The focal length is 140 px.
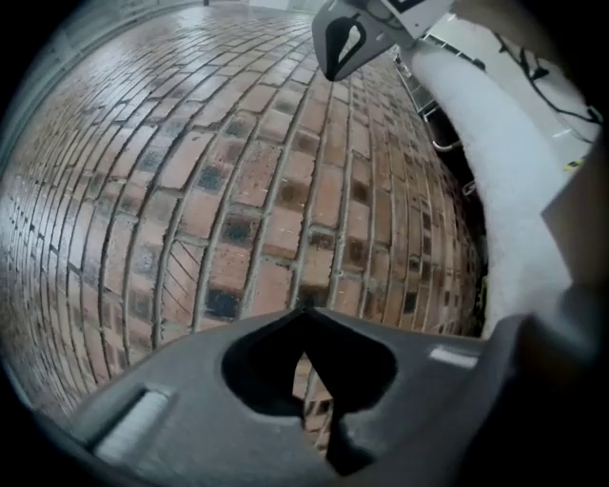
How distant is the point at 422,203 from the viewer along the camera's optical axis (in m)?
0.333

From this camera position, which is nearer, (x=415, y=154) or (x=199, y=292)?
(x=199, y=292)

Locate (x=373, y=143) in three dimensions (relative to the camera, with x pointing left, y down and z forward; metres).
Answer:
(-0.169, -0.243, 0.294)

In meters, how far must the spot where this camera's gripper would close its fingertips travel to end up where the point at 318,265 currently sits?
0.101

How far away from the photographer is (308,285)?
200 mm

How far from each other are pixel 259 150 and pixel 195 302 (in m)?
0.239

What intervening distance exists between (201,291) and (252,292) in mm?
67

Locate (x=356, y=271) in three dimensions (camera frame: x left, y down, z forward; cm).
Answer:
(-8.5, 5.1, 22.9)

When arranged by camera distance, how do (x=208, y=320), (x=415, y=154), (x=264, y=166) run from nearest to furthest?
(x=208, y=320) < (x=264, y=166) < (x=415, y=154)

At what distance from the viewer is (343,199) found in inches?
9.39

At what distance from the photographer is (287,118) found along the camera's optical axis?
8.84 inches

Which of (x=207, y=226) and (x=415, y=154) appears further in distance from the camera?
(x=415, y=154)

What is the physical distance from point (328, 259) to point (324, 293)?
0.052 meters

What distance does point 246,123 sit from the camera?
19.8cm

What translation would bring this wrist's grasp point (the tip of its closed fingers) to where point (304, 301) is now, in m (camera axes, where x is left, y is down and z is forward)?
(0.009, 0.033, 0.085)

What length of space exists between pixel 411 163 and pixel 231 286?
0.545 metres

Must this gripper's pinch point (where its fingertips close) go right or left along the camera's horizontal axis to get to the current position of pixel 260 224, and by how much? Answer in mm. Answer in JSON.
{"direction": "left", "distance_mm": 69}

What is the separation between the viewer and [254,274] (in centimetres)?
17.9

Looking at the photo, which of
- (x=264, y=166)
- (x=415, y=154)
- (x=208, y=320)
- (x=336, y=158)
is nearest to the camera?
(x=208, y=320)

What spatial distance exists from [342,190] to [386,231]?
12.3 centimetres

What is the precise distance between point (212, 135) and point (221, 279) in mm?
224

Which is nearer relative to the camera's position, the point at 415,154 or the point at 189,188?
the point at 189,188

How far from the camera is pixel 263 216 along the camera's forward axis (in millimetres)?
191

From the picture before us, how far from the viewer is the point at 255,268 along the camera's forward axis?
0.590ft

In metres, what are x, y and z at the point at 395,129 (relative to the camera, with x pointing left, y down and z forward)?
(-0.296, -0.366, 0.353)

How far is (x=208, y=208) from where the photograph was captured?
169 millimetres

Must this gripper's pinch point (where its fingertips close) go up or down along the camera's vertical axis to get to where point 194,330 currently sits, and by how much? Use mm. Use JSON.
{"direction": "down", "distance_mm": 64}
